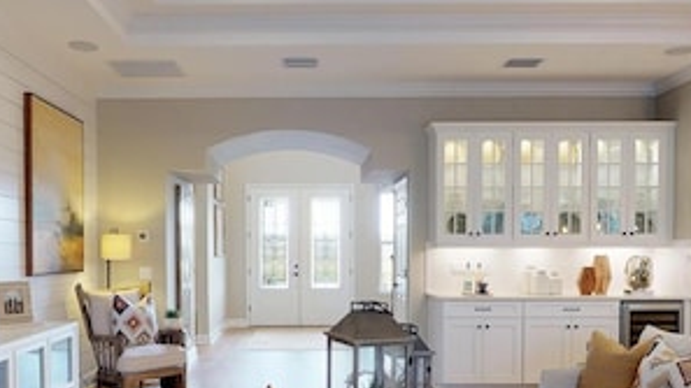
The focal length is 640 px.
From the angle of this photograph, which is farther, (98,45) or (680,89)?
(680,89)

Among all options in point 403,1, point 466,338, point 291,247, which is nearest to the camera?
point 403,1

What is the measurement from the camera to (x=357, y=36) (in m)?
4.92

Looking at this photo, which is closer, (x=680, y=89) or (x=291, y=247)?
(x=680, y=89)

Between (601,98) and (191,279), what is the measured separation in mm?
5180

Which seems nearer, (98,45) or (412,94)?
(98,45)

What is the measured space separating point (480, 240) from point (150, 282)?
3.15m

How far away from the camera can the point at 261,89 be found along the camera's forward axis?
6.13m

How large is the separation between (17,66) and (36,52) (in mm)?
304

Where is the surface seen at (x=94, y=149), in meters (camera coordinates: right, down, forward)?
(-2.41, -0.41, 6.04)

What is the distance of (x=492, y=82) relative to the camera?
612cm

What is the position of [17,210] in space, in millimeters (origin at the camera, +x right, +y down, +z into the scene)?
(-2369, 123, 4463)

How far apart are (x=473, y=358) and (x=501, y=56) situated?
253cm

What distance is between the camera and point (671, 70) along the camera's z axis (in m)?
5.78

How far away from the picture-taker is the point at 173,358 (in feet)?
16.8

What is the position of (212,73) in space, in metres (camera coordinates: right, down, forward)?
(-1.17, -1.03, 5.62)

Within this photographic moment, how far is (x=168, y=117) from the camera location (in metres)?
6.16

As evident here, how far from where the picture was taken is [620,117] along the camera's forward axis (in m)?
6.29

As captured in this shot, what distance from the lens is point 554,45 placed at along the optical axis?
5.09 meters

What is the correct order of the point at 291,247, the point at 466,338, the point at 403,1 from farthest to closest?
the point at 291,247, the point at 466,338, the point at 403,1

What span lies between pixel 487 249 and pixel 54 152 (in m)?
3.92

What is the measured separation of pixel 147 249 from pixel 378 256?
15.6 feet

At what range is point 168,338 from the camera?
5.28 metres
